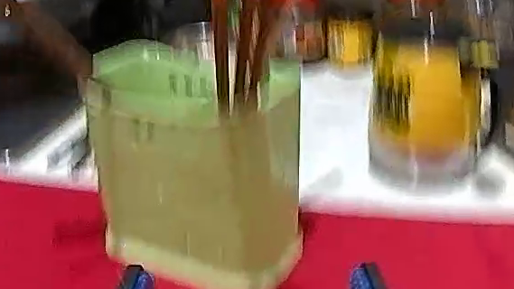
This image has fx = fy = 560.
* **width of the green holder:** 5.5 inches.
